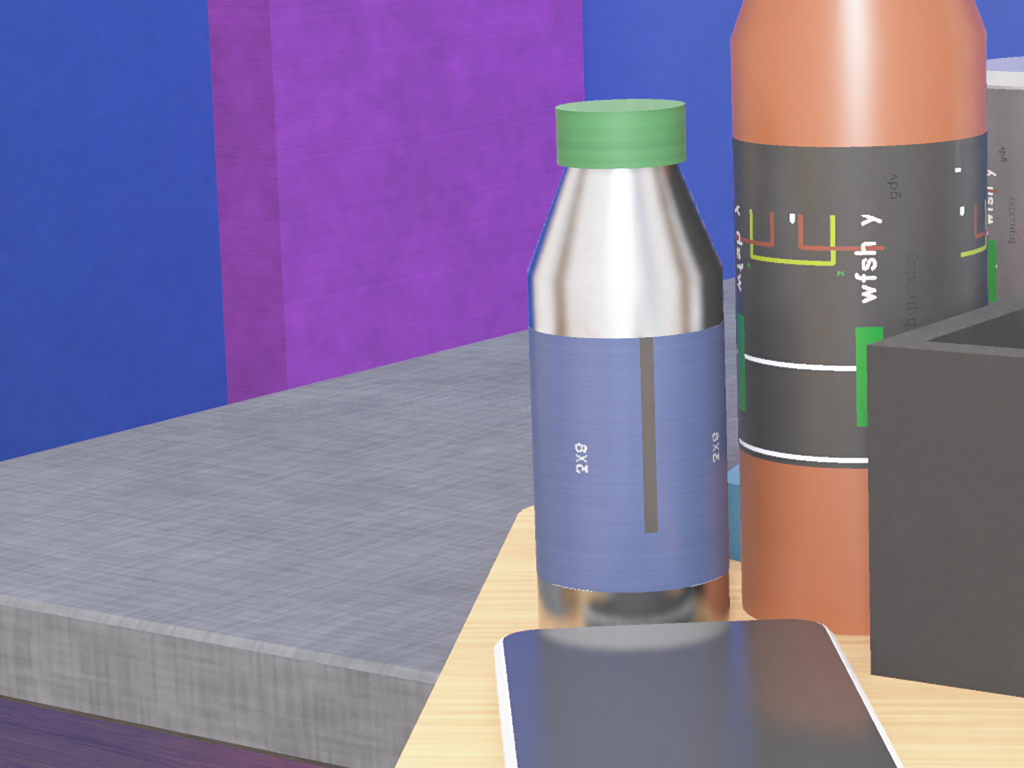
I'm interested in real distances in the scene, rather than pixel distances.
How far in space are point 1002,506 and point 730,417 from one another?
33.2cm

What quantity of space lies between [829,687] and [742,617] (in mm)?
91

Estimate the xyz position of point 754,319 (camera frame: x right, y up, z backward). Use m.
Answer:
(0.057, 0.015, -0.725)

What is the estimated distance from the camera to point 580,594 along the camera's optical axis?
71.4 centimetres

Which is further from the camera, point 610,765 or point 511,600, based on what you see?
point 511,600

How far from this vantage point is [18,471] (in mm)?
947

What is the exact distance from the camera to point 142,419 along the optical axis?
3.791 m

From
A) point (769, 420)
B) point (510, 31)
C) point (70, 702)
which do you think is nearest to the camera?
point (769, 420)

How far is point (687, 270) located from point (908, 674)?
0.340 ft

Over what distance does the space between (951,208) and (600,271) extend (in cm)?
8.4

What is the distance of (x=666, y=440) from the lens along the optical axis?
2.310 feet

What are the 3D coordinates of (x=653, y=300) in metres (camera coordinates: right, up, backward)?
(0.032, 0.019, -0.698)

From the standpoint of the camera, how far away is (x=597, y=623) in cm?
71.3

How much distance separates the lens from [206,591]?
792 mm

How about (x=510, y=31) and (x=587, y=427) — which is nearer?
(x=587, y=427)

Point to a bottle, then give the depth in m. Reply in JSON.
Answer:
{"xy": [627, 379], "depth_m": 0.700}

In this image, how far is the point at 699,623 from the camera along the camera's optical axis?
27.82 inches

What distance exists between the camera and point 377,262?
10.244 ft
